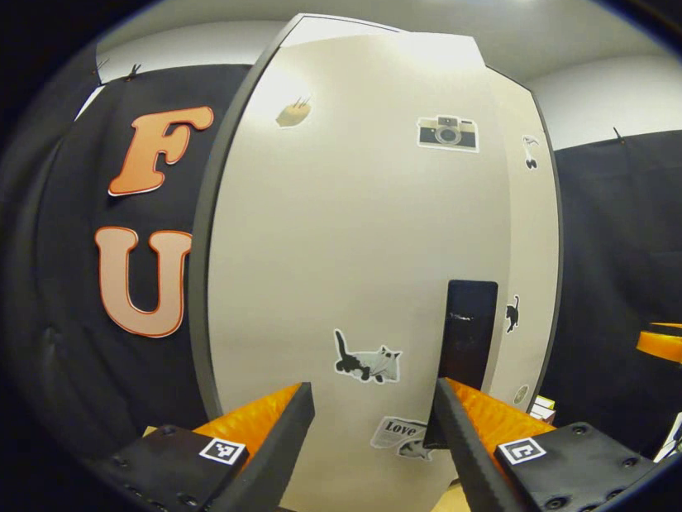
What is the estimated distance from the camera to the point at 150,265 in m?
0.513

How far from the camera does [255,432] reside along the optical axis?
0.276 ft

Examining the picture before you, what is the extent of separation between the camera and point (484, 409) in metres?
0.091

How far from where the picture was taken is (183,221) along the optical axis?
56.1cm

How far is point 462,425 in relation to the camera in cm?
8.2

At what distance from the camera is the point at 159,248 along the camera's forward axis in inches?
20.47

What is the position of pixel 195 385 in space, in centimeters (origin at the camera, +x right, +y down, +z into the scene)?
(-41.3, 38.8, 56.3)

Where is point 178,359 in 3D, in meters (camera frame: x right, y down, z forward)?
(-0.437, 0.297, 0.550)

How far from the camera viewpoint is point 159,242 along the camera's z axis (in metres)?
0.522

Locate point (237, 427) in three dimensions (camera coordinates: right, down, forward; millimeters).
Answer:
(-48, 82, 85)

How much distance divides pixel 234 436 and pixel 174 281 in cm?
58.6

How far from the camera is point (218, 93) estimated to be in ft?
1.898

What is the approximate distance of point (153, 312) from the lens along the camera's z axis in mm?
516
